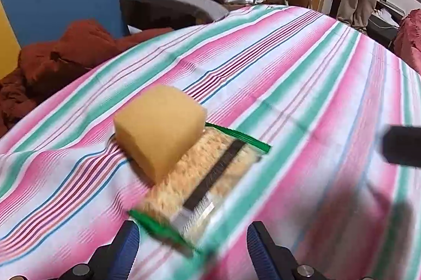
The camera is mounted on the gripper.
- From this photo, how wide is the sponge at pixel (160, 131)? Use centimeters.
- 7.1 cm.
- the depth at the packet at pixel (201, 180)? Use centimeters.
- 16.3 cm.
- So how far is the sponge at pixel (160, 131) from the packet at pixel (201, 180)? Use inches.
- 1.9 in.
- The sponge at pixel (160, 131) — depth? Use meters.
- 0.171 m.
